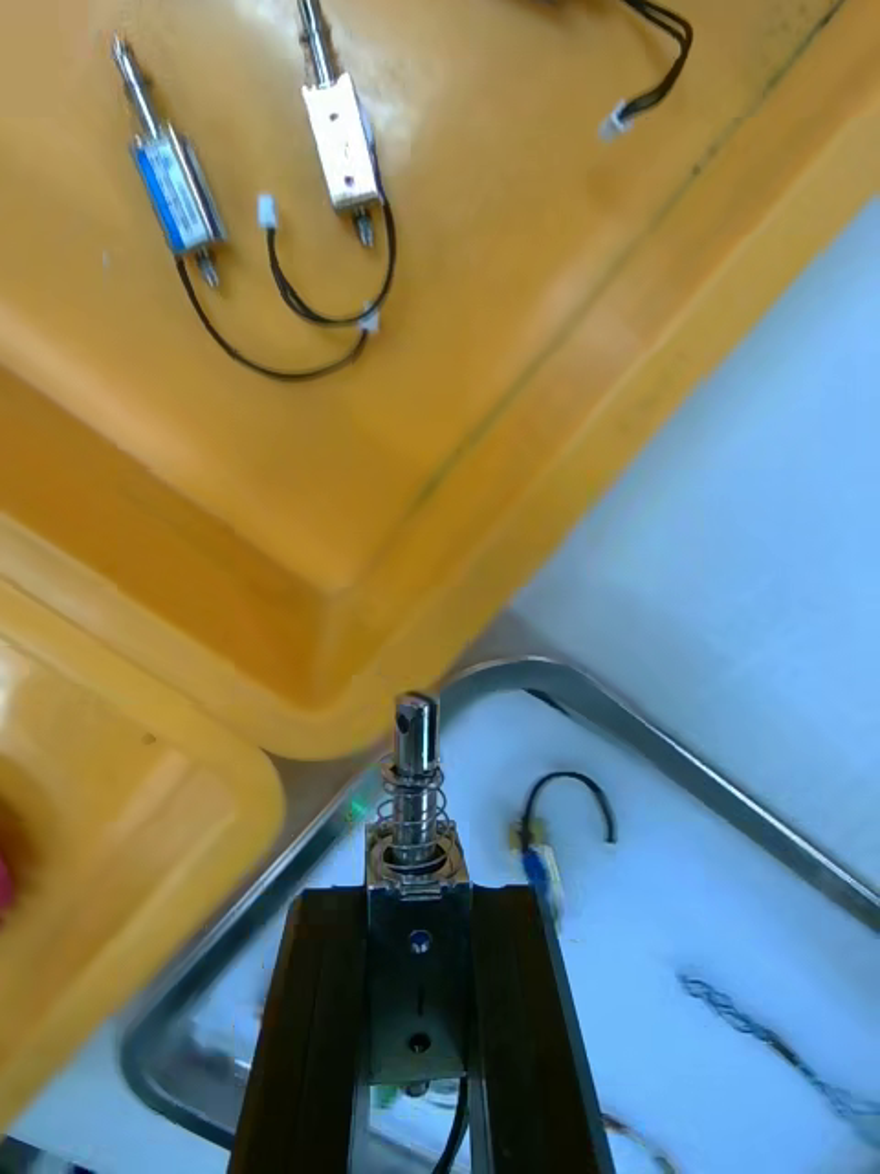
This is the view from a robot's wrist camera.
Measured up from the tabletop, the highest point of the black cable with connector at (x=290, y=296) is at 0.020 m.
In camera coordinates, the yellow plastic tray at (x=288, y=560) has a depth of 0.243 m.
